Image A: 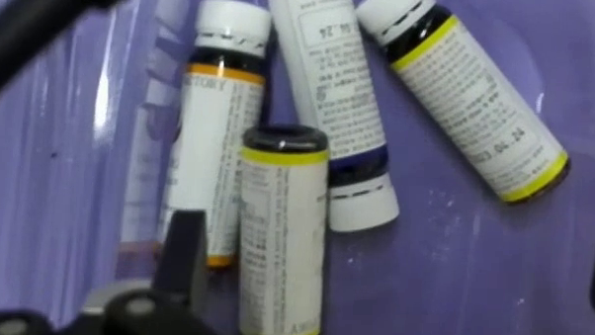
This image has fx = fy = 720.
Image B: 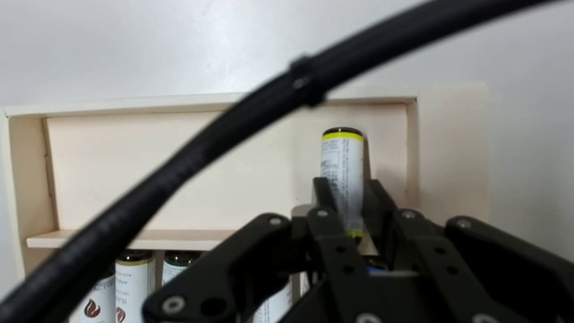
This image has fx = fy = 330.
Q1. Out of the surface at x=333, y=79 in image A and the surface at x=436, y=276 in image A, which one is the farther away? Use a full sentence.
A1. Between the surface at x=333, y=79 in image A and the surface at x=436, y=276 in image A, the more distant from the lens is the surface at x=436, y=276 in image A.

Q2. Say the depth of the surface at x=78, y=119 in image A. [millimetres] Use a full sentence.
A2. The estimated depth of the surface at x=78, y=119 in image A from the camera is 217 millimeters.

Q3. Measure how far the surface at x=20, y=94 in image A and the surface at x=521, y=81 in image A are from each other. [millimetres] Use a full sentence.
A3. The surface at x=20, y=94 in image A and the surface at x=521, y=81 in image A sit about 158 millimeters from each other.

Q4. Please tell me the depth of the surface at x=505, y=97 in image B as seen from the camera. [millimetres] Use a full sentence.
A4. Along the camera's viewing axis, the surface at x=505, y=97 in image B is 191 millimeters out.

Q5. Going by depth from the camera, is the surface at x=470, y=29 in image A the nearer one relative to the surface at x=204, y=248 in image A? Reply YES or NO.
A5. NO

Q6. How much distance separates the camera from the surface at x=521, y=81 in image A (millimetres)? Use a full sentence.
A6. The depth at the surface at x=521, y=81 in image A is 239 millimeters.

